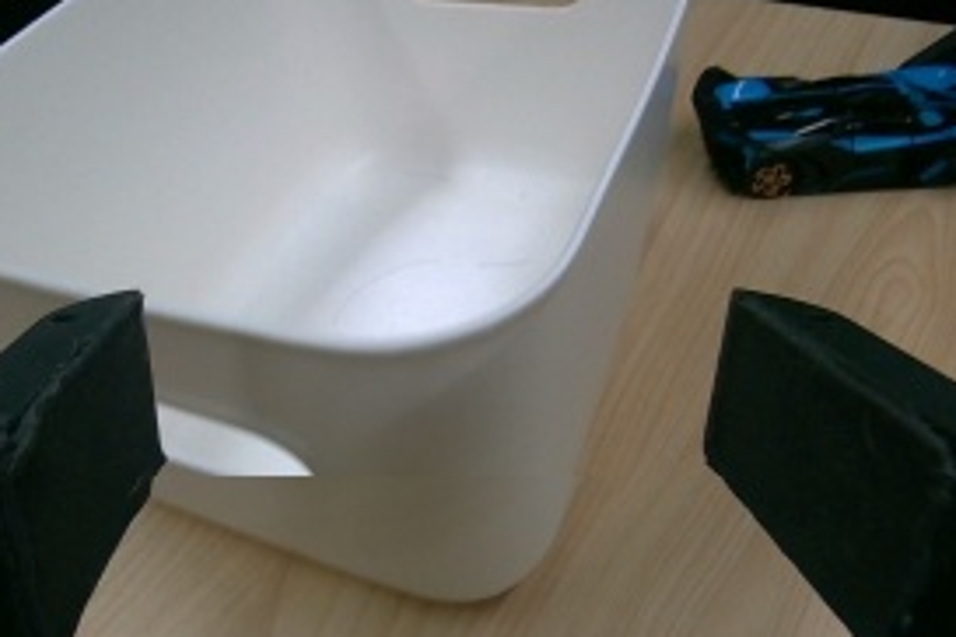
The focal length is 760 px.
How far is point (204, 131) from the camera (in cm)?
33.1
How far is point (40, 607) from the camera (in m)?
0.072
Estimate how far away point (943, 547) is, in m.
0.069
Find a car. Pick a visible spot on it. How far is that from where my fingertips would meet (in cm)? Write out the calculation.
Where the fingertips would meet: pixel (422, 331), depth ~ 10.8 cm
Car: pixel (856, 131), depth ~ 35.2 cm
Forward = object depth - fingertip depth = 35.2 - 10.8 = 24.4 cm
Right of the fingertips ~ 21.3 cm
Down from the fingertips ~ -10.4 cm
Total distance = sqrt(forward**2 + right**2 + down**2) = sqrt(24.4**2 + 21.3**2 + (-10.4)**2) = 34.0 cm
